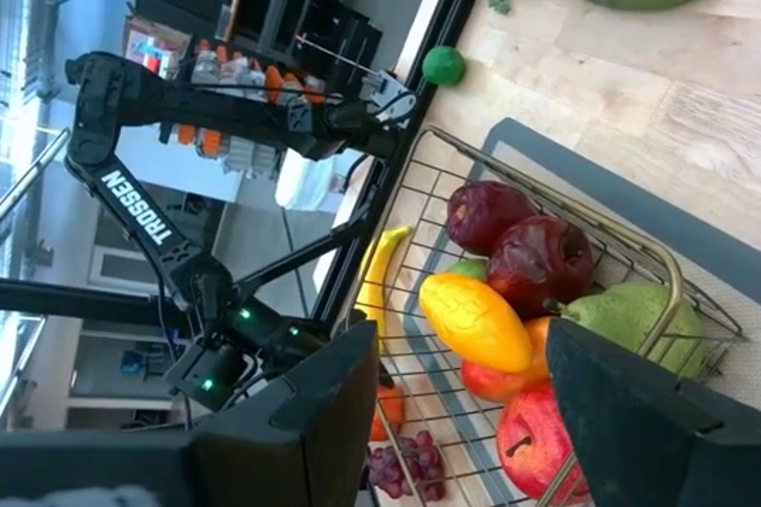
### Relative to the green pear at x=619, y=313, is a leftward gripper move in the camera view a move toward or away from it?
away from

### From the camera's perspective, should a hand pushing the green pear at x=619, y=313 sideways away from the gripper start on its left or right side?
left

